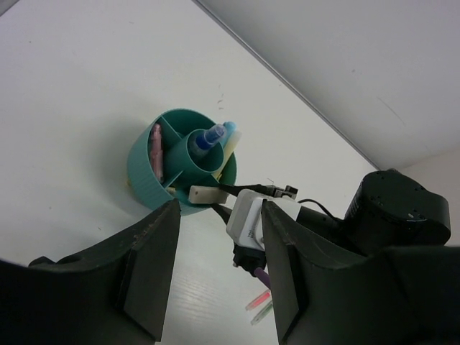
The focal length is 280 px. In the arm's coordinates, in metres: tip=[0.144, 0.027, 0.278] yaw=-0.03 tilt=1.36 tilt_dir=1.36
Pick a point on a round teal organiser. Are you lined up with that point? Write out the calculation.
Round teal organiser: pixel (184, 172)
Spot straight below the gripper: (81, 261)
Offset right in the image ~ 0.084 m
Offset up in the image ~ 0.111 m
Image right, in the arm's axes = (cos(yaw), sin(yaw)) = (cos(-0.03), sin(-0.03)) = (1.000, -0.030)
Image up, in the arm's axes = (-sin(yaw), cos(yaw)) = (0.030, 1.000)
Move = offset right * image right + offset up * image up = 0.084 * (1.000, -0.030) + 0.111 * (0.030, 1.000) = (0.087, 0.108) m
New position = tip + move = (0.144, 0.027) + (0.087, 0.108) = (0.231, 0.135) m
Distance to move = sqrt(0.087**2 + 0.108**2) = 0.139 m
Lined up (within 0.02 m)? 0.139 >= 0.02, so no
